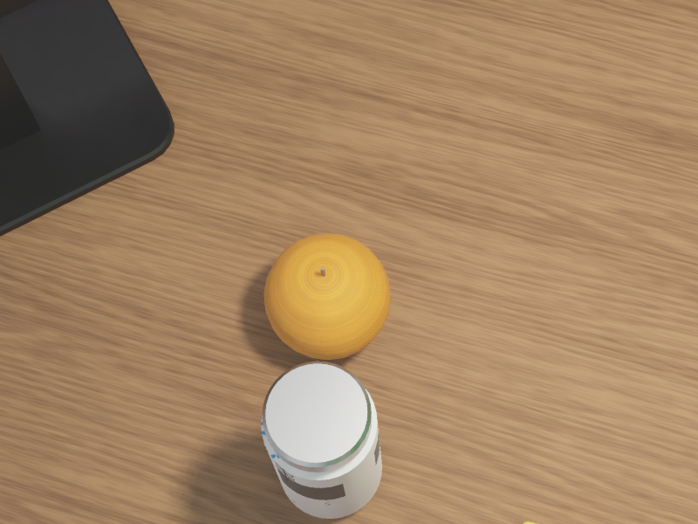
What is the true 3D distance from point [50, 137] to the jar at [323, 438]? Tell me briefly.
The distance separating point [50, 137] and the jar at [323, 438] is roughly 331 mm.
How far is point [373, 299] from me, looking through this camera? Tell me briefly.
The depth of point [373, 299] is 794 mm.
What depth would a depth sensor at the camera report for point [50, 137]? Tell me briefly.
Seen from the camera, point [50, 137] lies at a depth of 902 mm.
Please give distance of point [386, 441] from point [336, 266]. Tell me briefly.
The 3D distance between point [386, 441] and point [336, 266] comes to 115 mm.
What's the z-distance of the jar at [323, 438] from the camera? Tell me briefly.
From the lens, the jar at [323, 438] is about 694 mm away.
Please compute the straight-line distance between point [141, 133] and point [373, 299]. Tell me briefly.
Point [141, 133] and point [373, 299] sit about 216 mm from each other.
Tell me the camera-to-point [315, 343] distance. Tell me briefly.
The z-distance from the camera to point [315, 343] is 794 mm.
